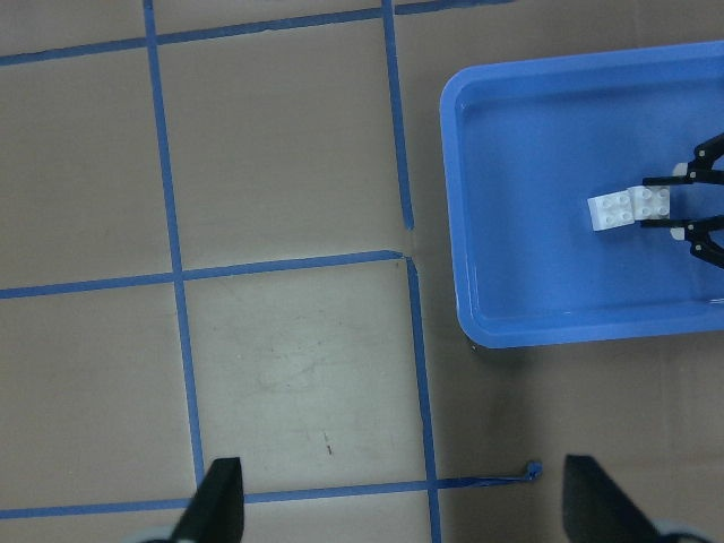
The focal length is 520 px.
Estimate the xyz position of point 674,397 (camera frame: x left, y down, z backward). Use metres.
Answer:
(-0.309, 0.124, -0.522)

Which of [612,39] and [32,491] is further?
[32,491]

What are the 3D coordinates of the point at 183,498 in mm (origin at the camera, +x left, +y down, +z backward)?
(190, 236, -551)

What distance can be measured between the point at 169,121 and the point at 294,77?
136 mm

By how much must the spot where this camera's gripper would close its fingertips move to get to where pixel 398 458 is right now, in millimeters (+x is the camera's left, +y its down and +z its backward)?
(-22, 132, -378)

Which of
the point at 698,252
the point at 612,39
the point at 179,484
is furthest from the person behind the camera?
the point at 179,484

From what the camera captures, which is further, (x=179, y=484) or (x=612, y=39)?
(x=179, y=484)

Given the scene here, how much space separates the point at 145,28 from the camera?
533 mm

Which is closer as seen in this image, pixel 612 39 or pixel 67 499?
pixel 612 39

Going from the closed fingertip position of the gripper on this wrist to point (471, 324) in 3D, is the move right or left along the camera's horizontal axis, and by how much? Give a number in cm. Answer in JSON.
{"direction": "right", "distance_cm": 8.8}

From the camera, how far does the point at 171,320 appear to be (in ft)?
1.78

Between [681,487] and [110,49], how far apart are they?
0.73 meters

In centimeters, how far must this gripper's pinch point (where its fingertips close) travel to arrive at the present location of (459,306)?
34.6

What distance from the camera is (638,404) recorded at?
524 millimetres

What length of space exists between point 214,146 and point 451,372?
334 millimetres

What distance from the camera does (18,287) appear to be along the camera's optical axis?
0.55m

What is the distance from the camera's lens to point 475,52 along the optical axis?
0.52 m

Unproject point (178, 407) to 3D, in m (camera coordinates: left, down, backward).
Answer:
(0.195, 0.140, -0.547)

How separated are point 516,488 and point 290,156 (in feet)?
1.34

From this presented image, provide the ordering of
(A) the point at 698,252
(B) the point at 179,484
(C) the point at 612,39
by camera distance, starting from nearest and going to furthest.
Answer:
1. (A) the point at 698,252
2. (C) the point at 612,39
3. (B) the point at 179,484

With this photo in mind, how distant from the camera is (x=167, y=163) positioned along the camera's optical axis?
537 mm

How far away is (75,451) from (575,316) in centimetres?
53.6

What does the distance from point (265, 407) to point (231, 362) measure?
59 mm

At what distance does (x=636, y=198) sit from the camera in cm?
49.4

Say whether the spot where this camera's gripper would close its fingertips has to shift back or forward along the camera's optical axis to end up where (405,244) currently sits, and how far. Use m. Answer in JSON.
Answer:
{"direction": "forward", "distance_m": 0.369}

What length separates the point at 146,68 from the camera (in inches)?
21.03

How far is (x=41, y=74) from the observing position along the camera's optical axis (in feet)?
1.77
